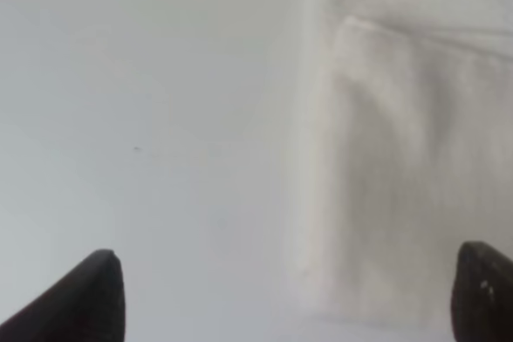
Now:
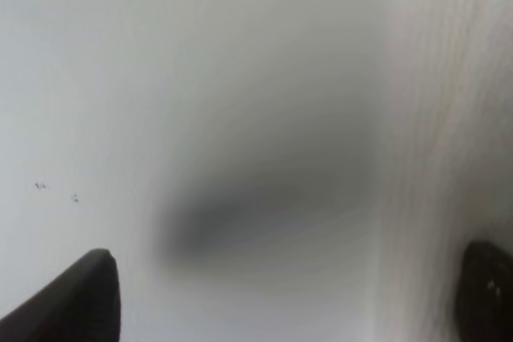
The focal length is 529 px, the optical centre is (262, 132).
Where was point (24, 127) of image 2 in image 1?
[131, 118]
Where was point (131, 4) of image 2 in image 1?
[189, 65]
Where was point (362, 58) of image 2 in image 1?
[290, 89]
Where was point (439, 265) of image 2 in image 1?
[324, 180]
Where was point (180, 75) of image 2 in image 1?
[207, 96]
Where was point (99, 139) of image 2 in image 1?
[166, 124]
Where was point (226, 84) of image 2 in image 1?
[228, 100]
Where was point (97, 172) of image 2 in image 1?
[162, 141]
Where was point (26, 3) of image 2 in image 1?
[143, 63]
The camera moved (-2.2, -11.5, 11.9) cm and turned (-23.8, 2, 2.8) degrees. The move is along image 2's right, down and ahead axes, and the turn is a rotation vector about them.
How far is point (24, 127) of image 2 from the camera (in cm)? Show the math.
Same point in image 1: (131, 118)
Lens distortion: small
Corrected for the turn = (131, 118) rotated by (23.8, -2, -2.8) degrees = (90, -111)
Parallax in y = -111 - 127 = -238 px
Pixels from centre = -111 - 132 = -243 px
Depth = (focal length * move down - pixels from centre * move ahead) / parallax = (529 * (-11.5) - (-243) * 11.9) / (-238) = (-6083.5 - (-2891.7)) / (-238) = -3191.8 / (-238) = 13.4 cm
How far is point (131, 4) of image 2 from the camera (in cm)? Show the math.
Same point in image 1: (189, 65)
Lens distortion: small
Corrected for the turn = (189, 65) rotated by (23.8, -2, -2.8) degrees = (147, -182)
Parallax in y = -182 - 4 = -186 px
Pixels from centre = -182 - 132 = -314 px
Depth = (focal length * move down - pixels from centre * move ahead) / parallax = (529 * (-11.5) - (-314) * 11.9) / (-186) = (-6083.5 - (-3736.6)) / (-186) = -2346.9 / (-186) = 12.6 cm
